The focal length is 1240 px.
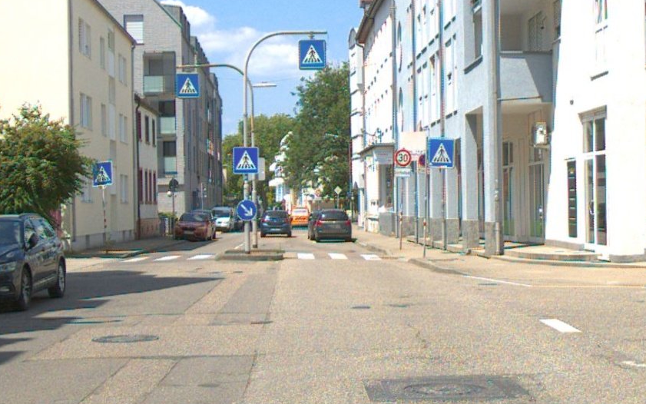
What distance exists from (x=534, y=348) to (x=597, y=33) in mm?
17389

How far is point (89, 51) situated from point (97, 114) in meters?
2.74

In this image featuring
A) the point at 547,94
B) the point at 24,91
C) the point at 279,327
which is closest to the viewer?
the point at 279,327

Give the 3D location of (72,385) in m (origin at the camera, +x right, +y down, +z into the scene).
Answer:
(-2.18, 1.52, 10.85)

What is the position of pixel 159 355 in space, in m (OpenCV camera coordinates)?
(-1.69, 1.51, 12.88)

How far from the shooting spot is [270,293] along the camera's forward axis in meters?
21.8

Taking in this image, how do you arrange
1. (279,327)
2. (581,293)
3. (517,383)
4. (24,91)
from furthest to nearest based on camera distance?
(24,91) → (581,293) → (279,327) → (517,383)

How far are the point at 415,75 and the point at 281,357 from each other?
37.3 meters

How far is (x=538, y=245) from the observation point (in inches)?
1276

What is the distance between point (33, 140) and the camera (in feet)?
135

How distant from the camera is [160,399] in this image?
996 centimetres

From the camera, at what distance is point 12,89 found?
149 feet

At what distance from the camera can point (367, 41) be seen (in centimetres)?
7317

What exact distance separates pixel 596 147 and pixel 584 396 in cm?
2018

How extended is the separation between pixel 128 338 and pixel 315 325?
7.75 feet

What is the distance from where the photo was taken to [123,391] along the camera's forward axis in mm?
10397

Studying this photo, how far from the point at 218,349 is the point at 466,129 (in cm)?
2438

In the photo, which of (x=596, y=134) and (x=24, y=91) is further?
(x=24, y=91)

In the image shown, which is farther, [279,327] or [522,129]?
[522,129]

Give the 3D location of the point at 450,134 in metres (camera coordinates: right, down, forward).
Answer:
(4.12, -2.07, 40.00)

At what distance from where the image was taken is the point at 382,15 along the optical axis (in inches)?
2447

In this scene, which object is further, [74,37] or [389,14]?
[389,14]

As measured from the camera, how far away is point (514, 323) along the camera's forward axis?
49.0 feet
